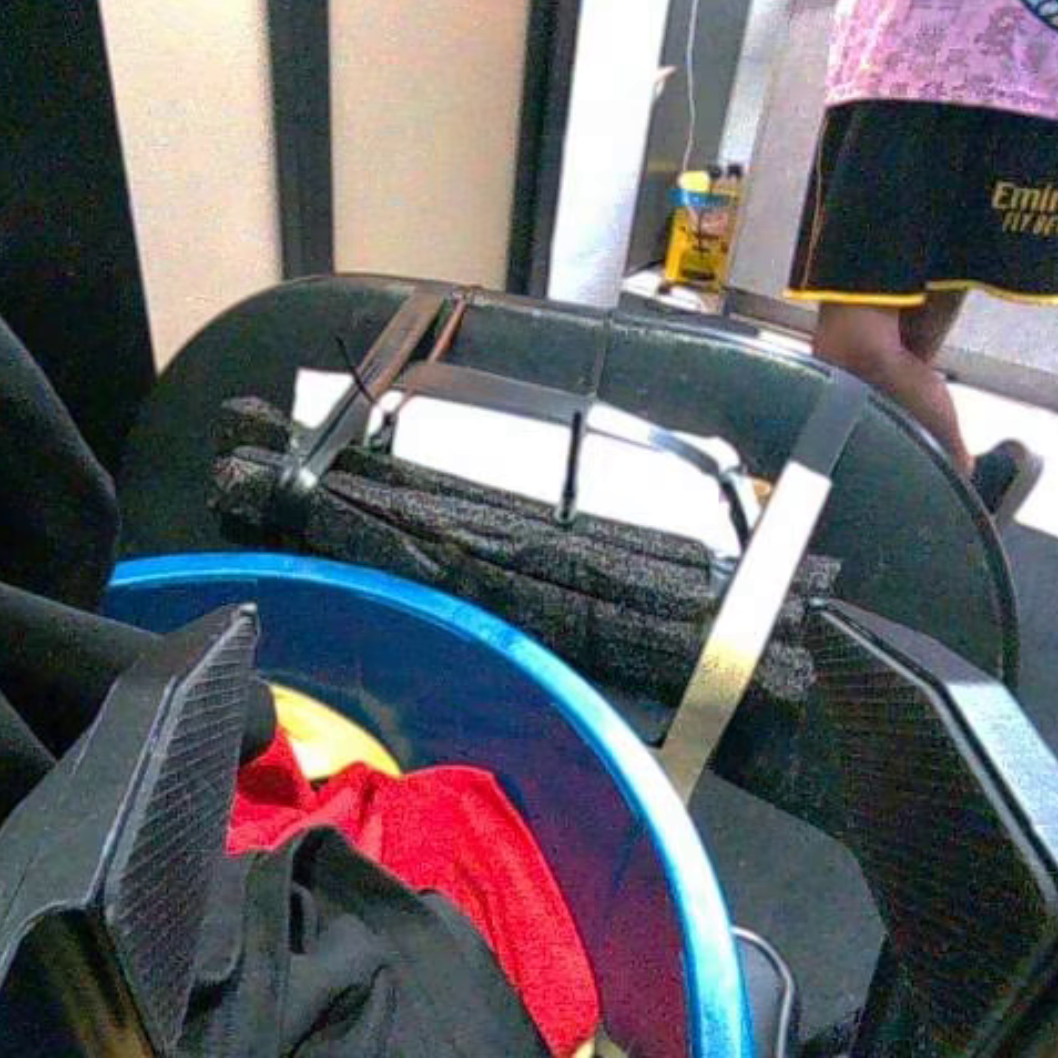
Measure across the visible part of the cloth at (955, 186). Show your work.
Physical size ≈ 19.3 cm
Opposite edges: (948, 287), (962, 106)
Size in pixels = √((962 − 948)² + (287 − 106)²) = 182 px
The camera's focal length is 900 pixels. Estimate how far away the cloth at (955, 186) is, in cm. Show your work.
Distance from the camera = focal length × physical size ÷ size in pixels = 900 × 19.3 ÷ 182 = 95.4 cm
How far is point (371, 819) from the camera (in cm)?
33.0
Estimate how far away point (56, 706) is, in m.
0.141
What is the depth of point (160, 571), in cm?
34.7
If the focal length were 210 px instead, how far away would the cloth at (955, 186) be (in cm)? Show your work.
Distance from the camera = focal length × physical size ÷ size in pixels = 210 × 19.3 ÷ 182 = 22.3 cm
